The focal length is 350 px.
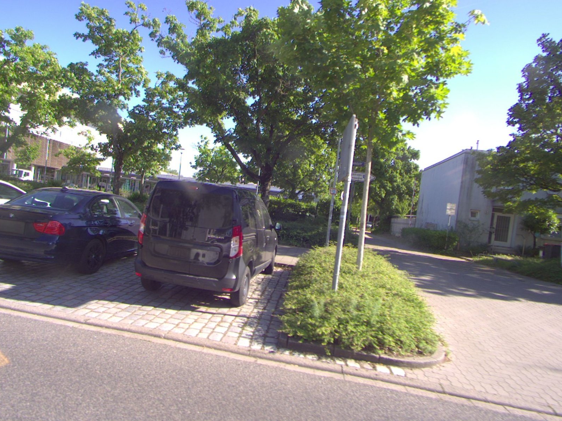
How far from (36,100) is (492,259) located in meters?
25.8

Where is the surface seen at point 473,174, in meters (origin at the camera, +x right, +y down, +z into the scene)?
(12.26, -2.19, 22.97)

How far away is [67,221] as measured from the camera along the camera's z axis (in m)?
5.45

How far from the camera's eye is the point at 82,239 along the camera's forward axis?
5.64m

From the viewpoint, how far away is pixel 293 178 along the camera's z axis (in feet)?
97.6

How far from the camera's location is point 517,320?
21.9ft

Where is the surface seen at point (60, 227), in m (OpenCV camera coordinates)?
(-3.48, 0.26, 5.28)

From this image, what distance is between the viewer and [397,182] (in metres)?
43.2

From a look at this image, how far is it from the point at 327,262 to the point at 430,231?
19.5 metres

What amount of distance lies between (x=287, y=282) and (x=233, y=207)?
3247mm

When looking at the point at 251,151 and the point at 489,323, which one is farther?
the point at 251,151

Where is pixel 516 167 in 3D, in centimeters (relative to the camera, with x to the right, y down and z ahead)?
(1120, -195, 1730)

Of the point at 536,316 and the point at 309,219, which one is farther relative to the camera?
the point at 309,219

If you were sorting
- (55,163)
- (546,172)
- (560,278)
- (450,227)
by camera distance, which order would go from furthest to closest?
(55,163)
(450,227)
(546,172)
(560,278)

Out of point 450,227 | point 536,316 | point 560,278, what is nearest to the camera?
point 536,316

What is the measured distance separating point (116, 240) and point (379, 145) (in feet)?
16.7

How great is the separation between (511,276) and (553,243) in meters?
11.8

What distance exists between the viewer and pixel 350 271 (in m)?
6.03

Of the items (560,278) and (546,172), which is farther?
(546,172)

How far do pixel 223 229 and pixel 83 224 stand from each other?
8.94ft

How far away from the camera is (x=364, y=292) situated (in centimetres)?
501

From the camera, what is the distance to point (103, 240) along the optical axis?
629cm

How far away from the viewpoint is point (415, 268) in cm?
1168
